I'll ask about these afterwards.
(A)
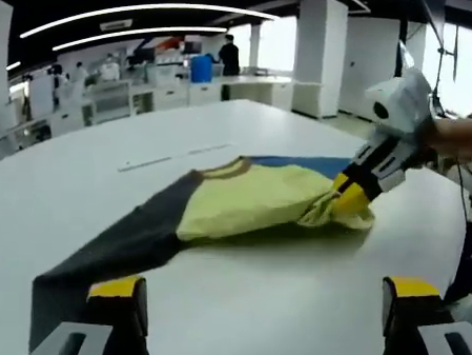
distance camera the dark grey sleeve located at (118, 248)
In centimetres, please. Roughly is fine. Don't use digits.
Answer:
Twenty-six centimetres.
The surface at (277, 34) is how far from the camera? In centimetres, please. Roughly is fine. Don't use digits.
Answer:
Four hundred ninety-one centimetres.
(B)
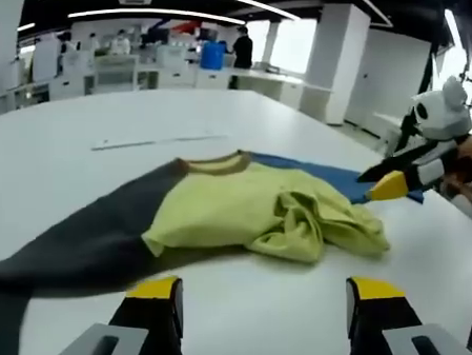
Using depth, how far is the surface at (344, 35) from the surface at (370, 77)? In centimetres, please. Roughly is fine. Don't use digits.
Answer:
One hundred twenty-four centimetres.
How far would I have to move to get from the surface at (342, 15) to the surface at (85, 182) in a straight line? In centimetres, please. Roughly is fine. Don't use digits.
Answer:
Four hundred eighty-three centimetres.
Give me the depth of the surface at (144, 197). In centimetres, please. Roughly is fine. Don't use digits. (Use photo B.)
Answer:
Twenty-seven centimetres.
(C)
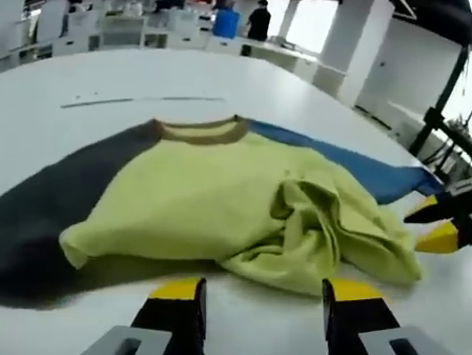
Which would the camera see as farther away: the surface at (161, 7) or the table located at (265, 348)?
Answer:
The surface at (161, 7).
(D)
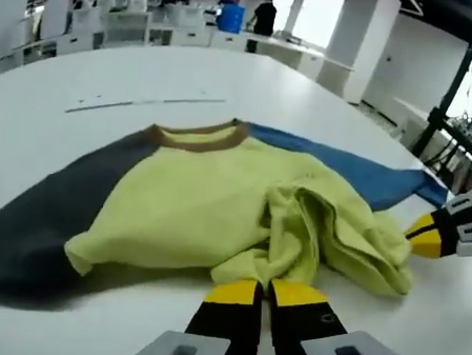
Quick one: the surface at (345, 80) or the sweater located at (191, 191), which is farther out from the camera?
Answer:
The surface at (345, 80).
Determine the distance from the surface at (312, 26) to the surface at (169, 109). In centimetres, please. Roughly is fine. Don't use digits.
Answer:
Five hundred seventy-one centimetres.
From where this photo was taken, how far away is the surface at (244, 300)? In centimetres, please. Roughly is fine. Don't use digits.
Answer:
Nine centimetres.
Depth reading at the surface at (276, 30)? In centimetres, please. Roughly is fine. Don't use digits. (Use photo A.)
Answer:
Four hundred ninety-four centimetres.
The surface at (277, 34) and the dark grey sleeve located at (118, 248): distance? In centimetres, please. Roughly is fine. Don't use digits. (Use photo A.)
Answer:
Six hundred fourteen centimetres.
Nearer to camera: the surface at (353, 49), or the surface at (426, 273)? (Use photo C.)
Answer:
The surface at (426, 273).
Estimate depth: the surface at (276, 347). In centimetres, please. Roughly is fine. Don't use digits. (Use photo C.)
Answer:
Ten centimetres.
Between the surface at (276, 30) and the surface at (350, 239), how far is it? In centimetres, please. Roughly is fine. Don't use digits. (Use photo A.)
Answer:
Six hundred seventeen centimetres.
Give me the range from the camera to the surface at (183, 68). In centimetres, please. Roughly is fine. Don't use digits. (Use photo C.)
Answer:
Fifty-three centimetres.
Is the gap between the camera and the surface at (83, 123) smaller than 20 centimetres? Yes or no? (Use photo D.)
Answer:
No.
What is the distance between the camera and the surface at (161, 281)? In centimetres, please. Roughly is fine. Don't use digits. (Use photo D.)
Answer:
Fourteen centimetres.
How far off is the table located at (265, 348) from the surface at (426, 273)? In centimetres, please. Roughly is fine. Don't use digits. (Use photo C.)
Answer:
Twenty centimetres.
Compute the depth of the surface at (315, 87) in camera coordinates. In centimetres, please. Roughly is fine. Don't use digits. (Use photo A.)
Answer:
Three hundred ninety centimetres.
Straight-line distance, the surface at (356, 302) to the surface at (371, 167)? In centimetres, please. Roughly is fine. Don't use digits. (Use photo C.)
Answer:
Thirty centimetres.
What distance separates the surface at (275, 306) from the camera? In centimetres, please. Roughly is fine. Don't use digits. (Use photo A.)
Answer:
Twenty centimetres.
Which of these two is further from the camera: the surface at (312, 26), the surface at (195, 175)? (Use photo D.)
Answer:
The surface at (312, 26).
